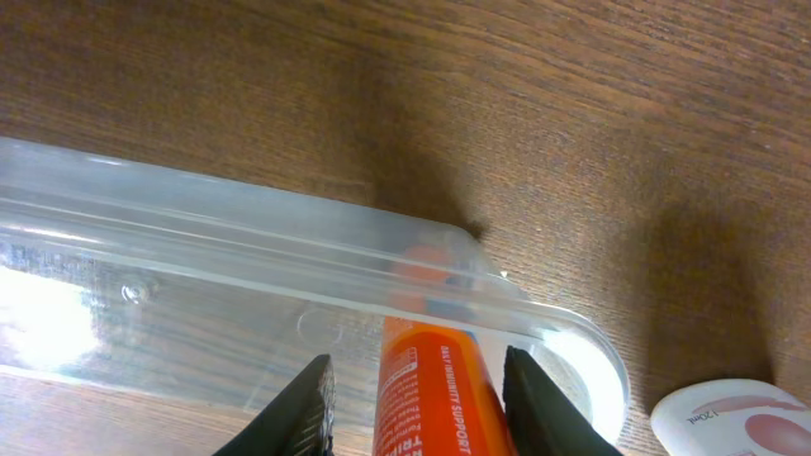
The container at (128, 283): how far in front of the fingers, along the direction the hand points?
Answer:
8.4cm
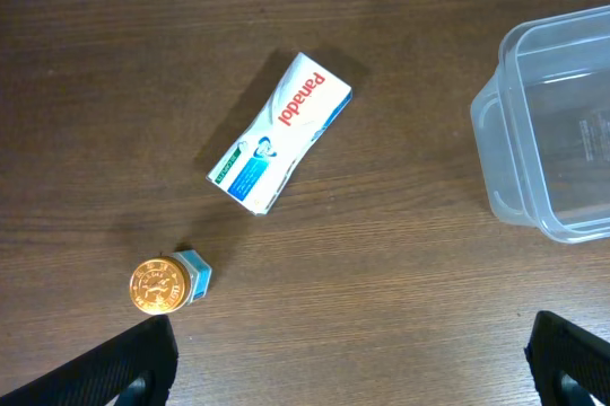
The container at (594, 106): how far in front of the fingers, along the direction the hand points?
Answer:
24.8cm
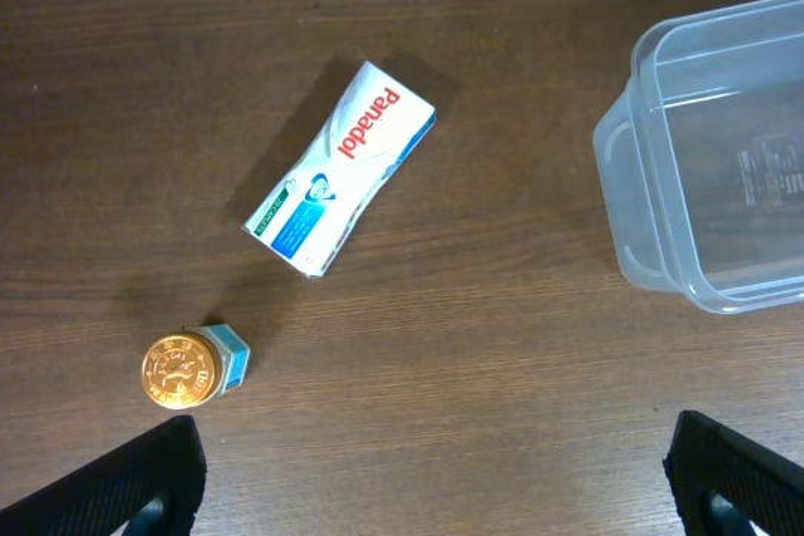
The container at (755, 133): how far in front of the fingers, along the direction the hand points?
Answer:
24.7cm
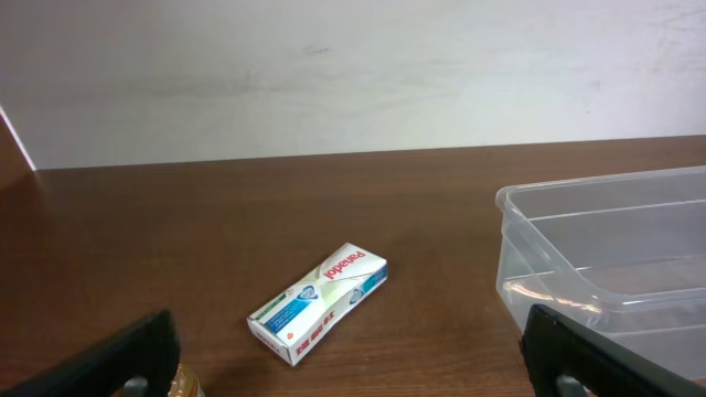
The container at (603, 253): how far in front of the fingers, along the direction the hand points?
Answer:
21.2cm
